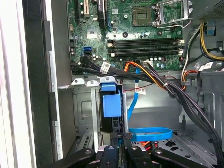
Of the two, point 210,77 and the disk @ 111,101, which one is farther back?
Point 210,77.
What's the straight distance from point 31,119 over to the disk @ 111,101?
8.7 centimetres.
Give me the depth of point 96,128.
16.7 centimetres.
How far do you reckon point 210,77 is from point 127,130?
16.7 centimetres.
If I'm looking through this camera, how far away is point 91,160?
10.6 centimetres.
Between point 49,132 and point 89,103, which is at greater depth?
Point 89,103.
